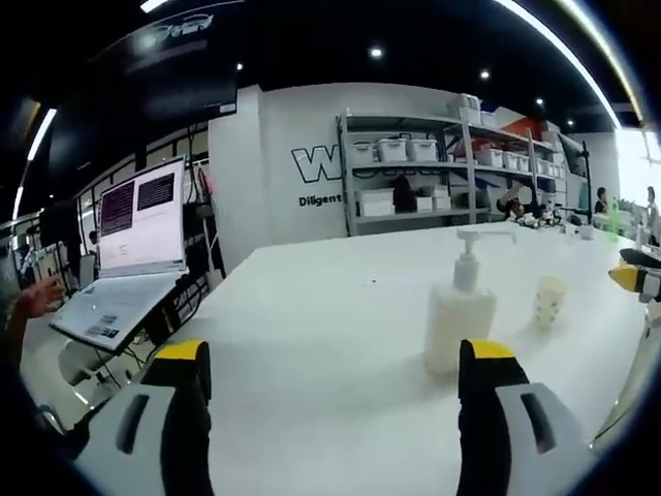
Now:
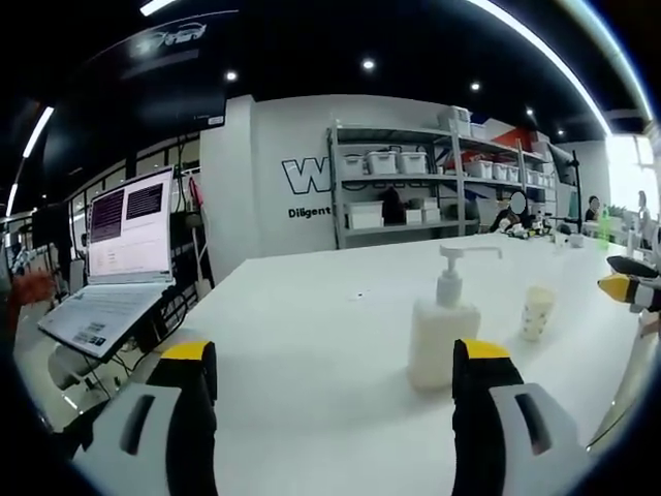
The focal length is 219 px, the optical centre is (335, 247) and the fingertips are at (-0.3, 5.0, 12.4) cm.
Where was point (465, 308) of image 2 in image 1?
[482, 293]
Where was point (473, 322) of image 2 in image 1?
[489, 307]
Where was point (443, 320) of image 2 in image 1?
[460, 305]
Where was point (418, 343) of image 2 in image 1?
[435, 328]
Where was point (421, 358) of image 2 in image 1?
[438, 343]
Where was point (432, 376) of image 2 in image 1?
[449, 361]
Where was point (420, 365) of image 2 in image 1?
[437, 350]
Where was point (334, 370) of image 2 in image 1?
[345, 358]
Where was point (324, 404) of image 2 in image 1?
[337, 392]
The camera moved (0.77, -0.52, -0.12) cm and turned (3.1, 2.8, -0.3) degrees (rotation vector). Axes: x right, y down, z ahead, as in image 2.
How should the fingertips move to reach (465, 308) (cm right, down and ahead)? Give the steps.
In image 1: (482, 293)
Lens distortion: too large to triangulate
Depth ~ 21.2 cm
Right of the camera ~ 15.0 cm
Down from the camera ~ 7.1 cm
From the fingertips = (right, down, depth) - fingertips = (15.0, 7.1, 21.2) - (-0.3, 5.0, 12.4) = (15.3, 2.1, 8.8) cm
If I closed now, would that point be between the fingertips? no
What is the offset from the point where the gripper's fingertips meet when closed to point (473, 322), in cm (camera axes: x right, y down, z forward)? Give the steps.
In image 1: (489, 307)
Lens distortion: too large to triangulate
Depth ~ 20.7 cm
Right of the camera ~ 16.2 cm
Down from the camera ~ 8.8 cm
From the fingertips = (right, down, depth) - fingertips = (16.2, 8.8, 20.7) - (-0.3, 5.0, 12.4) = (16.5, 3.8, 8.3) cm
If I closed now, would that point be between the fingertips? no
